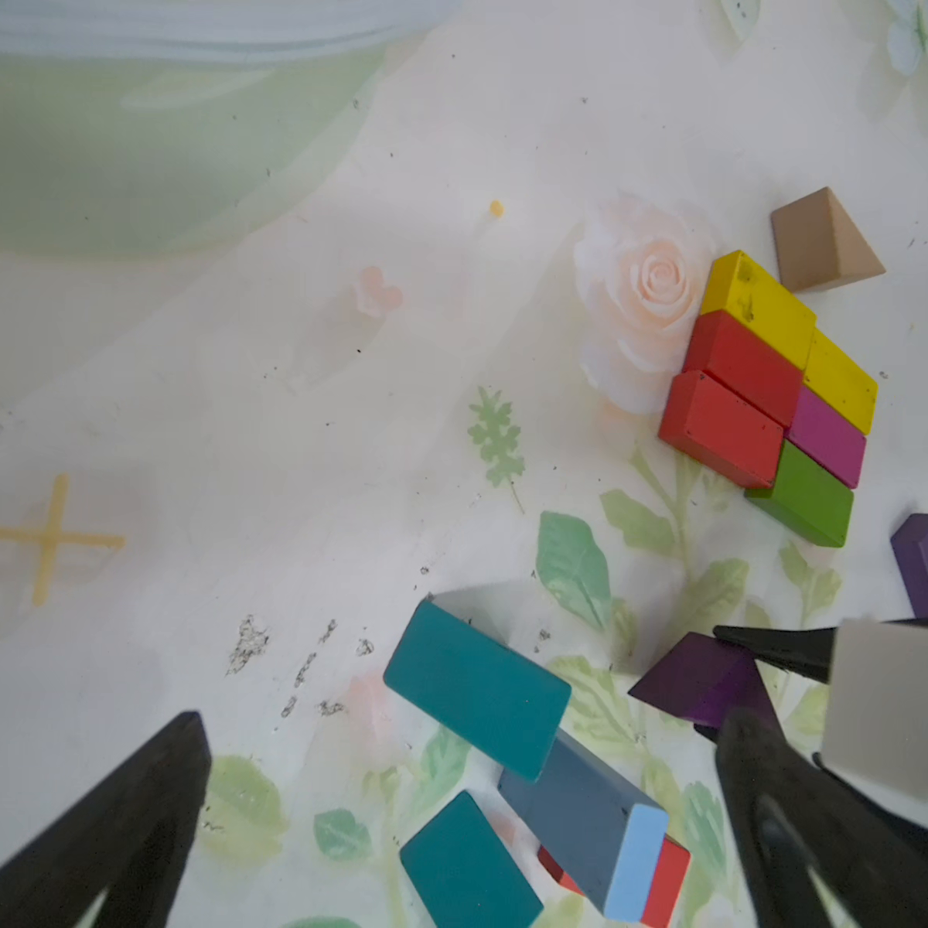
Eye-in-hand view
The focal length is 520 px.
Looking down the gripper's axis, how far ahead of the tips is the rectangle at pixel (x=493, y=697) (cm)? The rectangle at pixel (x=493, y=697): 5.0cm.
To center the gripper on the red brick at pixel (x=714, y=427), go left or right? Right for the red brick at pixel (x=714, y=427).
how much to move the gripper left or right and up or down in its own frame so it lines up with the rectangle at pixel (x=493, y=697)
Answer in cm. The gripper should go 0.7cm right and 5.1cm down.
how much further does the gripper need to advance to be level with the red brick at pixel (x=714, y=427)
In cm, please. It's 14.7cm.
